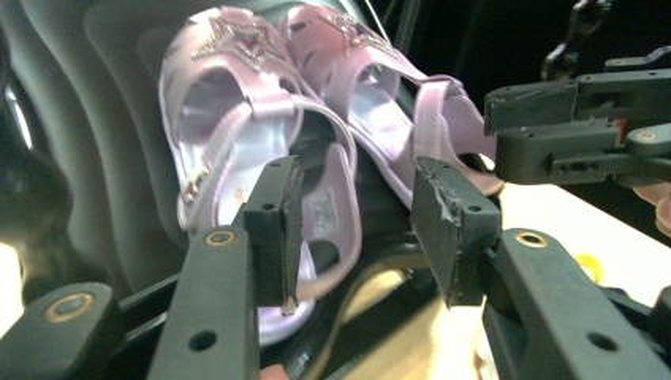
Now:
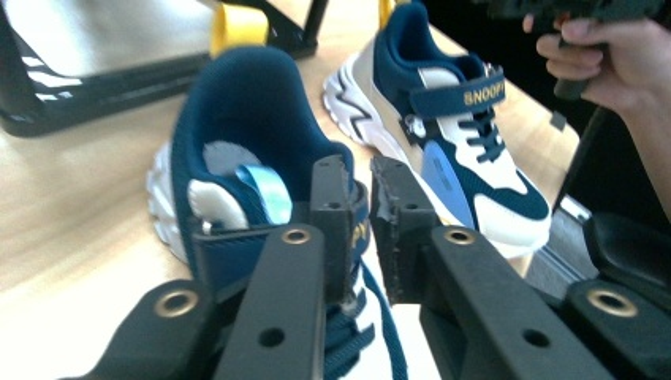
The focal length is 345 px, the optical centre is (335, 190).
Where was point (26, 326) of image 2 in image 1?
out of view
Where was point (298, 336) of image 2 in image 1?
on the gripper
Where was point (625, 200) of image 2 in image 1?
out of view
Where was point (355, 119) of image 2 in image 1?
out of view
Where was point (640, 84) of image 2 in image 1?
out of view
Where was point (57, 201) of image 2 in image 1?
out of view
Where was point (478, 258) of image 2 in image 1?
on the gripper
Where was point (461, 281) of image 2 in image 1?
on the gripper
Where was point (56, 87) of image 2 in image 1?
out of view
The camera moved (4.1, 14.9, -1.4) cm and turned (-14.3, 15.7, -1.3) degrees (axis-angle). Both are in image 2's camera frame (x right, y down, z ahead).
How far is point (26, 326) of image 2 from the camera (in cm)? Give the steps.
Same point in image 1: out of view, so can't triangulate
Depth ≈ 14.6 cm
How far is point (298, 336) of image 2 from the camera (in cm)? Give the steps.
Same point in image 1: it moves with the camera, so can't triangulate
Depth ≈ 5.2 cm
